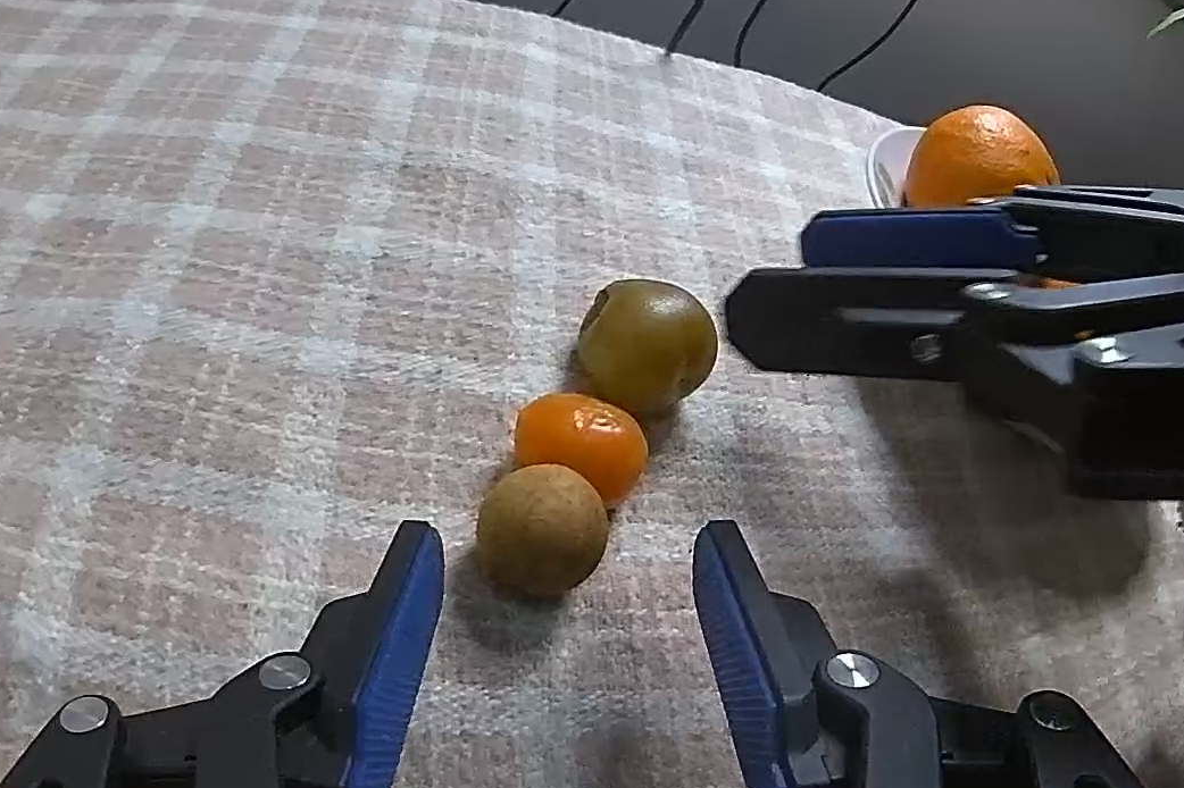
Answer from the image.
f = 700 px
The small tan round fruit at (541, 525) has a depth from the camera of 12.3 cm.
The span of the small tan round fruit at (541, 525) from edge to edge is 2.5 cm.
